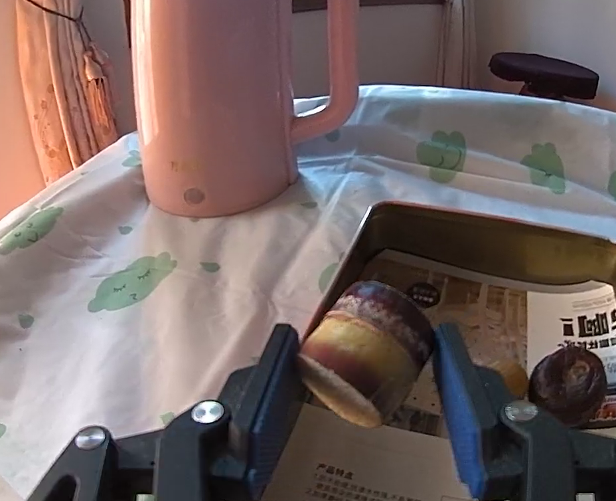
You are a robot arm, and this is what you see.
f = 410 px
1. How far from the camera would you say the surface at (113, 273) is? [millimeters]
269
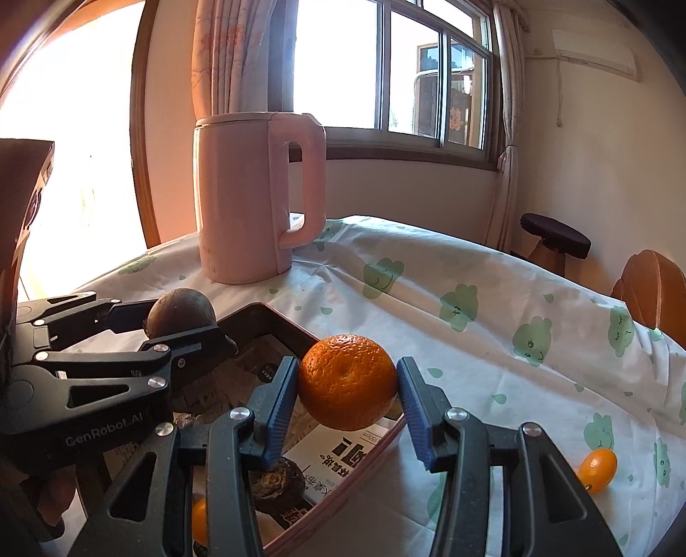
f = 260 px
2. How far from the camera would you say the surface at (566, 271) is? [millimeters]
1604
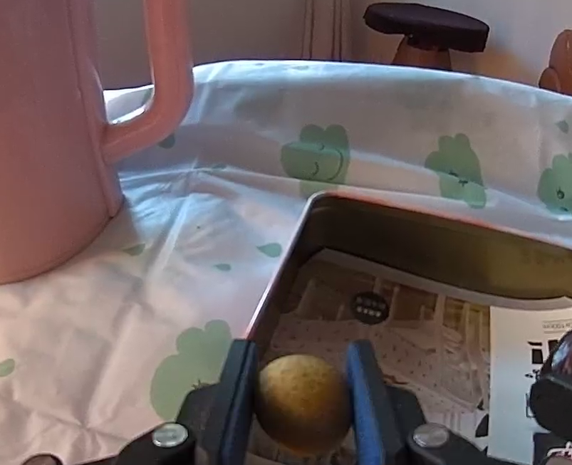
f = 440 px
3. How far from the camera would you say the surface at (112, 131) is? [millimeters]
238
